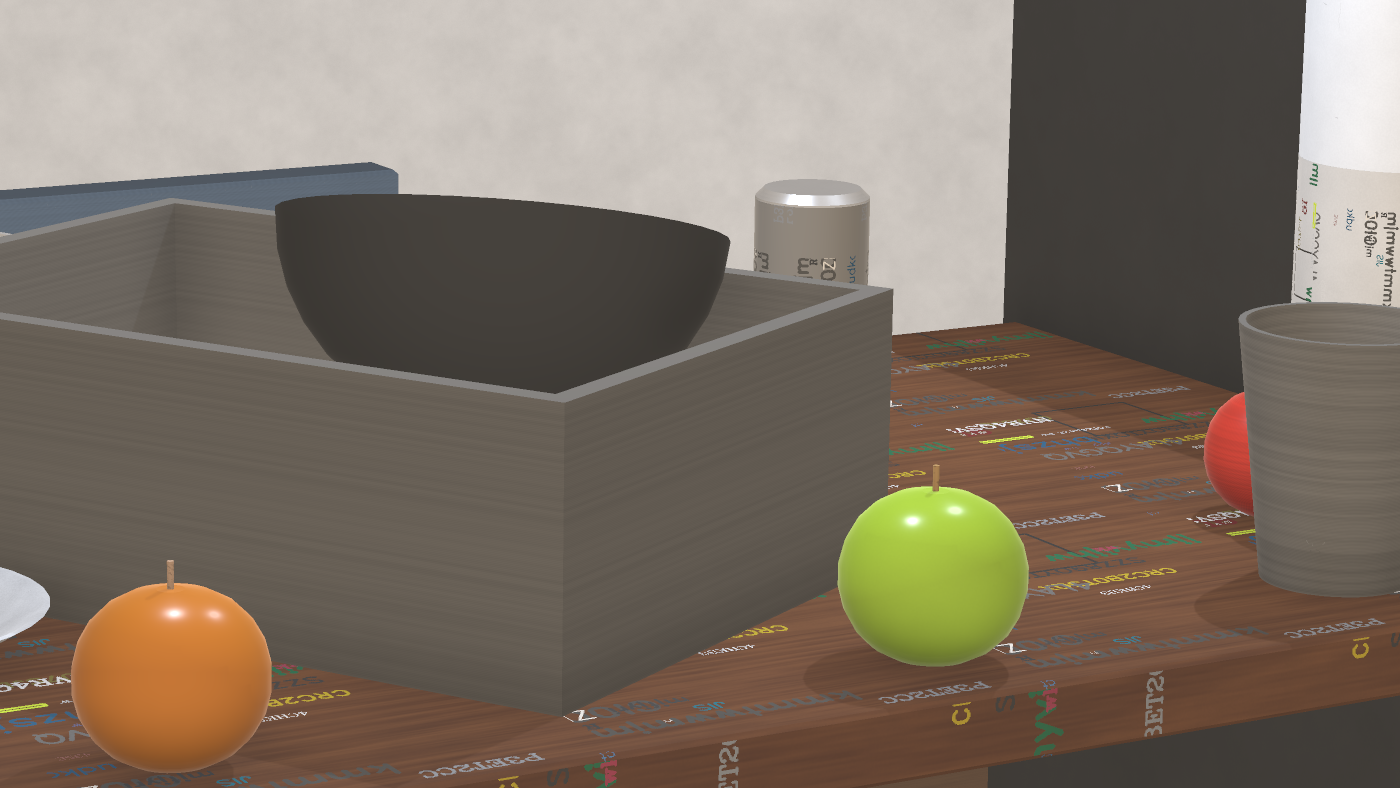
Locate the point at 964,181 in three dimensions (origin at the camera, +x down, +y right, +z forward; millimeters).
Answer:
(-230, 287, 4330)

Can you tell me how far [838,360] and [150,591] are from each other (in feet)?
1.17

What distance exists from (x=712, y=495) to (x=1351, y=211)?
1.253ft

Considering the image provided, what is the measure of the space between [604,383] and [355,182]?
6.915 ft

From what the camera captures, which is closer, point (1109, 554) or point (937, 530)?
point (937, 530)

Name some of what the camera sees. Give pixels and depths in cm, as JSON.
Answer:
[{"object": "cup", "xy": [1324, 445], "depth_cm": 164.5}]

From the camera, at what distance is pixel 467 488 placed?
4.885 ft

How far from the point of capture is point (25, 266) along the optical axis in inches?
69.41

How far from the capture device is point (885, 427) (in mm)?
1689

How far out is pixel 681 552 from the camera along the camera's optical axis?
1.55m

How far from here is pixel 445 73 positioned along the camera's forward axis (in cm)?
427.1

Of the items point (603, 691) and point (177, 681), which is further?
point (603, 691)

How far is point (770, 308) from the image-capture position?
169.9 cm

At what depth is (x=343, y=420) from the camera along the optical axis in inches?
59.54

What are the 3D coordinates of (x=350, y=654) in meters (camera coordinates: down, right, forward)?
(0.100, -0.134, 1.531)

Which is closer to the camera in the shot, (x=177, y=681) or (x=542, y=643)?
(x=177, y=681)

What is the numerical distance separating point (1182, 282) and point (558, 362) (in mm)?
575

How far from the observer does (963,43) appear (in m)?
4.30
